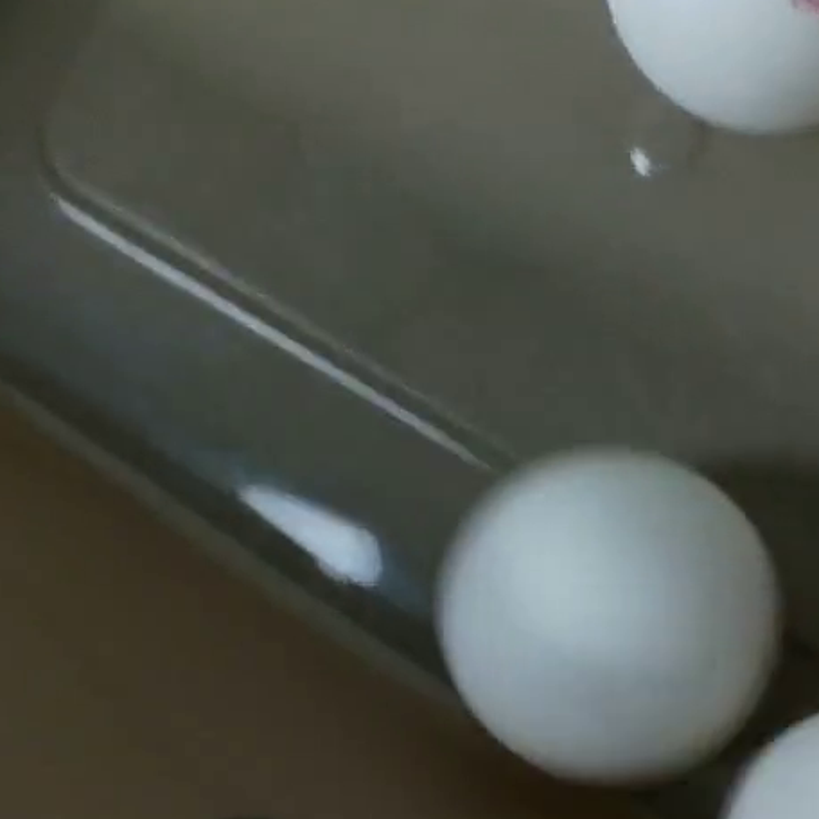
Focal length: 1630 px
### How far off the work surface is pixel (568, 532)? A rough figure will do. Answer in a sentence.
Measured up from the work surface, pixel (568, 532) is at 4 cm.

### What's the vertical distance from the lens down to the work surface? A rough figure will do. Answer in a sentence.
The camera is 21 cm above the work surface.

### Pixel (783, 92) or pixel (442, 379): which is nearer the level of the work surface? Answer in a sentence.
Of pixel (783, 92) and pixel (442, 379), pixel (442, 379) is lower.

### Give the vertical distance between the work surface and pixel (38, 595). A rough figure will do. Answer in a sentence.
Pixel (38, 595) is 4 cm above the work surface.

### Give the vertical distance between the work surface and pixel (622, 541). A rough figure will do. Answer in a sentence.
Relative to the work surface, the height of pixel (622, 541) is 4 cm.

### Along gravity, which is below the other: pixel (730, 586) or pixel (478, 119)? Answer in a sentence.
The one that's lower is pixel (478, 119).

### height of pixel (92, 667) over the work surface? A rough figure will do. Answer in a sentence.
Relative to the work surface, the height of pixel (92, 667) is 4 cm.

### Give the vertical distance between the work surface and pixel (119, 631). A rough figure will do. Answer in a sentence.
Measured up from the work surface, pixel (119, 631) is at 3 cm.

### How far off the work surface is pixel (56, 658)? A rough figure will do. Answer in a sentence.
Pixel (56, 658) is 4 cm above the work surface.

